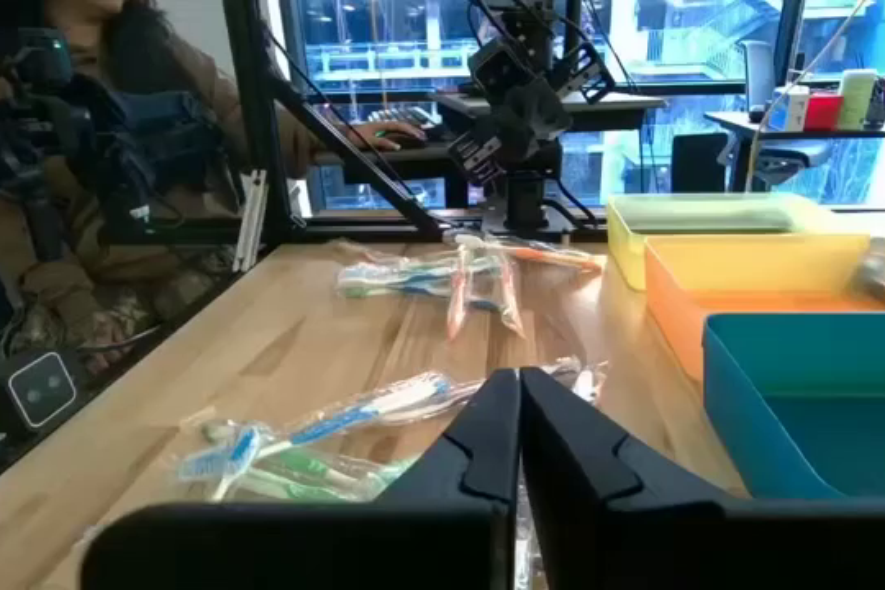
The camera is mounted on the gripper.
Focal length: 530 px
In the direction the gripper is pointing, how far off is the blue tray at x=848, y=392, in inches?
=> 9.9 in.
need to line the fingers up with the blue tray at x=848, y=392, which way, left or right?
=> Right.
